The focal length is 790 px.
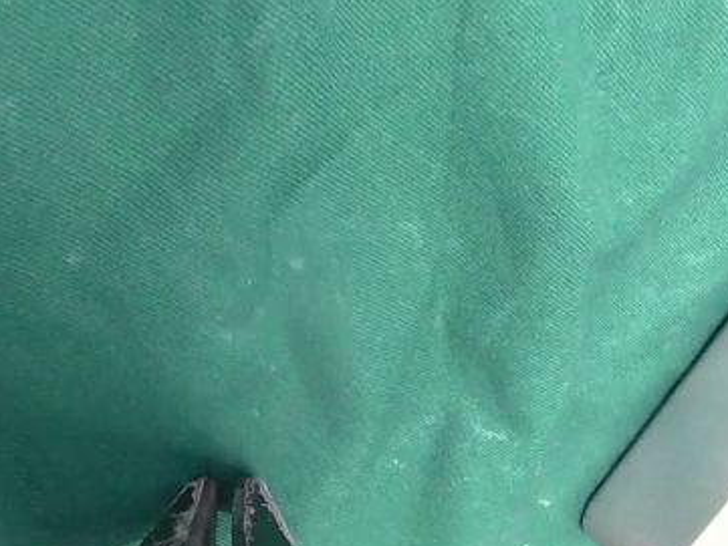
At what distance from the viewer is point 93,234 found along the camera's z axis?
0.350 feet

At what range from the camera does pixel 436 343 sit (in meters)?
0.155

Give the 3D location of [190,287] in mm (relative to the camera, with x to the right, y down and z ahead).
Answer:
(-26, 2, 118)

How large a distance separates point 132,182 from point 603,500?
16.3 cm

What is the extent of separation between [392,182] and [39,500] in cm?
7.9

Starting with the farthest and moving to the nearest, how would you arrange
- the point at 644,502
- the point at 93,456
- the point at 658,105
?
the point at 644,502 > the point at 658,105 > the point at 93,456

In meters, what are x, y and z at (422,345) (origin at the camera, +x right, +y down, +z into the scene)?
(0.011, 0.014, 0.152)

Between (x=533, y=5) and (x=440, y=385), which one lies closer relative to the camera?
(x=533, y=5)

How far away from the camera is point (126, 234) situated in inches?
4.29

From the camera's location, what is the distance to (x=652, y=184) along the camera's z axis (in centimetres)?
16.4

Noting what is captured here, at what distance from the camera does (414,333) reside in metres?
0.148

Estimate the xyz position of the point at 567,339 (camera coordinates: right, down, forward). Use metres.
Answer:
(0.043, 0.014, 0.171)

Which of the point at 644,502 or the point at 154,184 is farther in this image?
the point at 644,502

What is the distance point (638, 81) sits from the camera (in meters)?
0.148

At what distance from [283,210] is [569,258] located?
0.209ft

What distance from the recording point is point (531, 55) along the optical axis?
132 mm

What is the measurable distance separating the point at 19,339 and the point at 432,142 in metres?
0.072

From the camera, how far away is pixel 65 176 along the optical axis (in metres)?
0.102

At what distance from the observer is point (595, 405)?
0.195 metres

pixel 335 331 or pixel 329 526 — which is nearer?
pixel 335 331

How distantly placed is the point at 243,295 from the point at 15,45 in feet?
0.162

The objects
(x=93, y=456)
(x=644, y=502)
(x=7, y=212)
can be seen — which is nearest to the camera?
(x=7, y=212)

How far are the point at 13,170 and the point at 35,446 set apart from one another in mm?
46
